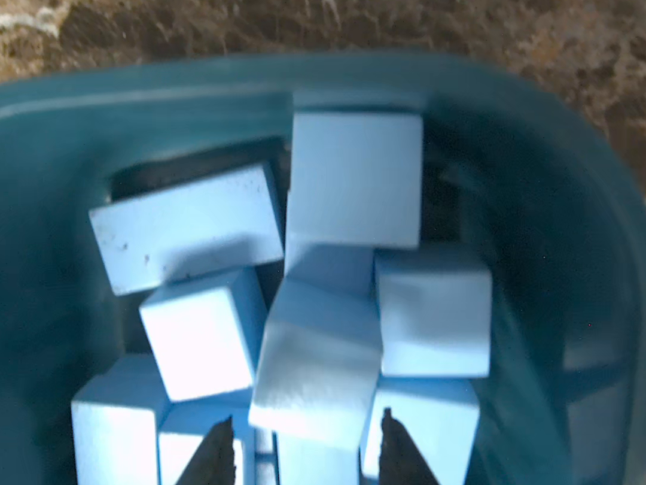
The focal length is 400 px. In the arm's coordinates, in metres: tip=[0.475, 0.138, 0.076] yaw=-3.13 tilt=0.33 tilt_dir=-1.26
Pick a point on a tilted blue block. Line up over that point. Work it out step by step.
Tilted blue block: at (316, 378)
Going straight down, the gripper lands at: (306, 408)
Offset right in the image: about 0.002 m
Offset up in the image: about 0.008 m
Image right, in the arm's axes = (cos(yaw), sin(yaw)) = (cos(-3.13), sin(-3.13)) = (-1.000, -0.012)
Image up, in the arm's axes = (-sin(yaw), cos(yaw)) = (0.012, -1.000)
Move = offset right * image right + offset up * image up = 0.002 * (-1.000, -0.012) + 0.008 * (0.012, -1.000) = (-0.002, -0.008) m
New position = tip + move = (0.475, 0.138) + (-0.002, -0.008) = (0.473, 0.130) m
Length of the move = sqrt((-0.002)^2 + (-0.008)^2) = 0.008 m
Lined up before the move (within 0.02 m)? 0.008 < 0.02, so yes
